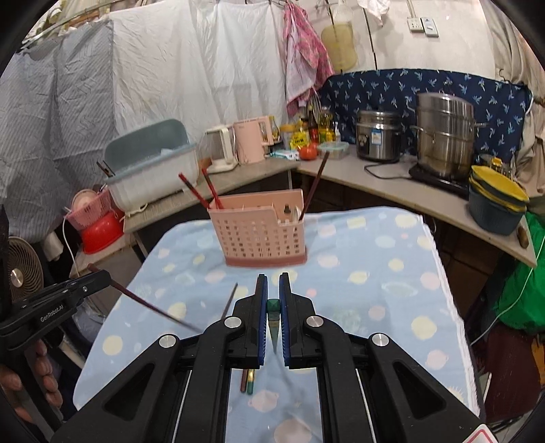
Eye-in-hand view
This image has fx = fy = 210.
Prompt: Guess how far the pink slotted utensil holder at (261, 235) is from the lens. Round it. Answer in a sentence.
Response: The depth at the pink slotted utensil holder at (261, 235) is 41 cm.

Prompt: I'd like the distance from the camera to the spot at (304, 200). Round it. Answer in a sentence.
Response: Looking through the camera, the spot at (304, 200) is about 117 cm away.

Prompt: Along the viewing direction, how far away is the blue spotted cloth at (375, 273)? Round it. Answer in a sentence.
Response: From the lens, the blue spotted cloth at (375, 273) is about 38 cm away.

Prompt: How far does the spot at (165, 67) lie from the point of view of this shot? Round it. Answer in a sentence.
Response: In this image, the depth of the spot at (165, 67) is roughly 70 cm.

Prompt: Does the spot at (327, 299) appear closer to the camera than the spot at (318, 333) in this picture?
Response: no

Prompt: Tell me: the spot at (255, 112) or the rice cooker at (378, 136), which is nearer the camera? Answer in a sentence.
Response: Comparing the spot at (255, 112) with the rice cooker at (378, 136), the nearer to the camera is the rice cooker at (378, 136).

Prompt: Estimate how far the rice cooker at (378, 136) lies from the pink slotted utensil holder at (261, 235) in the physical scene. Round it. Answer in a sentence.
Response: Going straight from the pink slotted utensil holder at (261, 235) to the rice cooker at (378, 136) covers 81 cm.

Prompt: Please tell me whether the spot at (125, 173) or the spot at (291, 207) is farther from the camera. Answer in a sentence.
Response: Of the spot at (125, 173) and the spot at (291, 207), the one with the larger depth is the spot at (125, 173).

